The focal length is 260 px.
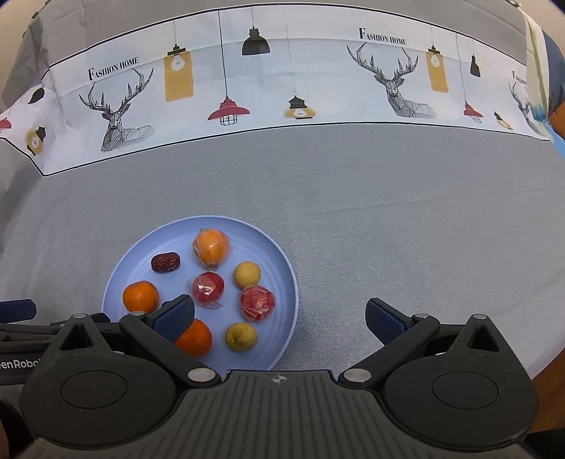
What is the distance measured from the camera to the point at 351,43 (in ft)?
1.460

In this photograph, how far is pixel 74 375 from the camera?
1.77 inches

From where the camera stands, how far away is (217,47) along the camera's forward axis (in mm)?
424

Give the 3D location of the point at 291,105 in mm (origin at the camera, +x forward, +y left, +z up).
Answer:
(471, -23, 258)

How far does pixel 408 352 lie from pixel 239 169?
0.348 m

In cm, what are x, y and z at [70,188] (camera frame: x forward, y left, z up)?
(36.7, 38.6, 9.2)

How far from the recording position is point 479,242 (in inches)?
10.97

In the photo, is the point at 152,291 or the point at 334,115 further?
the point at 334,115

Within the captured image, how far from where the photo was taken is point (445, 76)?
0.479 m

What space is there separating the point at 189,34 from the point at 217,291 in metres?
0.513

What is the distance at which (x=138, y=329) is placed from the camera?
78mm

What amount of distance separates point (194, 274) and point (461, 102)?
724 millimetres

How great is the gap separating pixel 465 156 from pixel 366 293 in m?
0.378

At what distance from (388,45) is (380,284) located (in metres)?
0.544

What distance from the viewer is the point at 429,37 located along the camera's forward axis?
0.435 meters

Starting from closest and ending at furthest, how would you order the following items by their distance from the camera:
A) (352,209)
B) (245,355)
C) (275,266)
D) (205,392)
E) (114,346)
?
(205,392)
(114,346)
(245,355)
(275,266)
(352,209)

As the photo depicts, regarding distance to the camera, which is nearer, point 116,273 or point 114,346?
point 114,346

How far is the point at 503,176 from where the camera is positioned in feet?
1.206

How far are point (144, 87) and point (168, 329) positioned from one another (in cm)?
54.4

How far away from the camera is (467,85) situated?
0.489 meters

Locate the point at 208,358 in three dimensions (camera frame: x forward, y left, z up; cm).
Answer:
(21.3, 6.4, -10.8)

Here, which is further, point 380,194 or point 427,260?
point 380,194

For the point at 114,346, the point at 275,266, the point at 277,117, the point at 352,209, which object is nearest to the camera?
the point at 114,346
